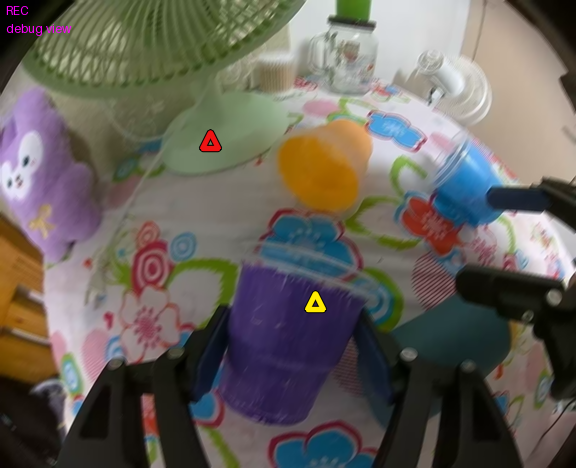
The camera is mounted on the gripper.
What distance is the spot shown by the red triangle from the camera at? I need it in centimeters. 21 centimetres.
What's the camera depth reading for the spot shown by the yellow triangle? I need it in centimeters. 8 centimetres.
